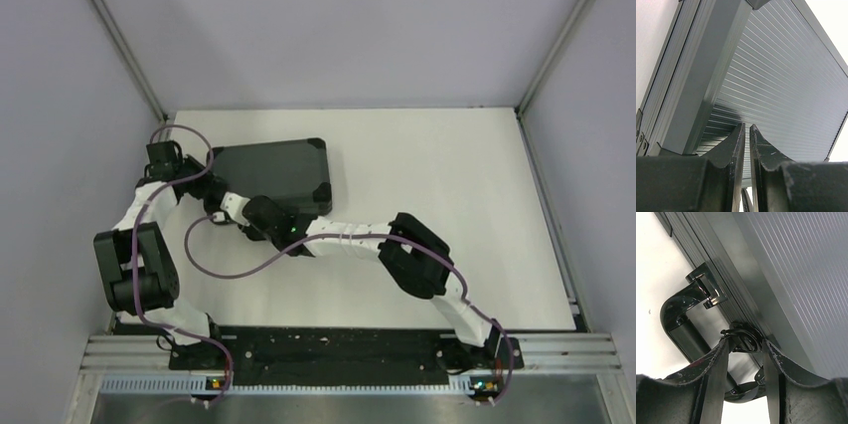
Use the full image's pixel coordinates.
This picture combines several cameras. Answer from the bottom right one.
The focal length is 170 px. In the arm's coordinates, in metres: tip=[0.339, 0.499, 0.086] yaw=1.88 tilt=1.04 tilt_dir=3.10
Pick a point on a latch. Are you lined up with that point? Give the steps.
Latch: pixel (739, 332)
Going straight down, the gripper lands at: (740, 342)
Offset right in the image: about -0.001 m
Offset up in the image: about 0.010 m
Image right, in the arm's axes = (cos(yaw), sin(yaw)) = (cos(1.88), sin(1.88)) = (-0.304, 0.953)
Image up, in the arm's axes = (-sin(yaw), cos(yaw)) = (-0.953, -0.304)
Move = offset right * image right + offset up * image up = -0.001 * (-0.304, 0.953) + 0.010 * (-0.953, -0.304) = (-0.009, -0.004) m
New position = tip + move = (0.339, 0.499) + (-0.009, -0.004) = (0.330, 0.495) m
Distance to move = sqrt((-0.009)^2 + (-0.004)^2) = 0.010 m
Lined up (within 0.02 m)? 0.010 < 0.02, so yes
